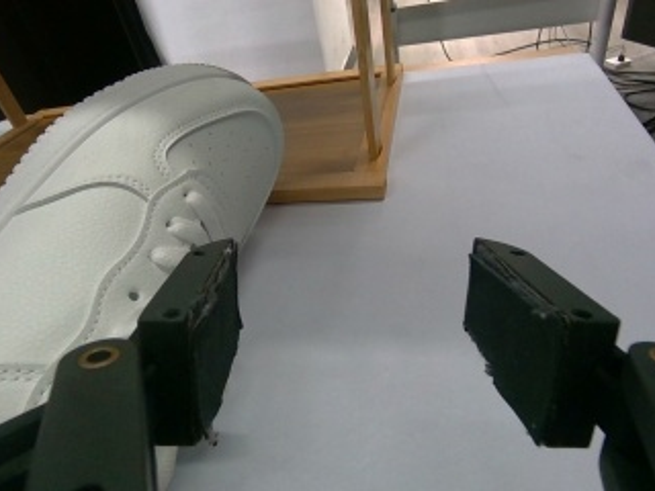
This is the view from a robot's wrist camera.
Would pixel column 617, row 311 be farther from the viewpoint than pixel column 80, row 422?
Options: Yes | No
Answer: Yes
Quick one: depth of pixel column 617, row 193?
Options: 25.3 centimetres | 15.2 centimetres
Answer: 25.3 centimetres
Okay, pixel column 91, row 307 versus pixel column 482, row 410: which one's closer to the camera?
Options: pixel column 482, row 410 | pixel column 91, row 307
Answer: pixel column 91, row 307
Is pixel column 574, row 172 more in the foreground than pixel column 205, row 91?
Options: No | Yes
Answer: No
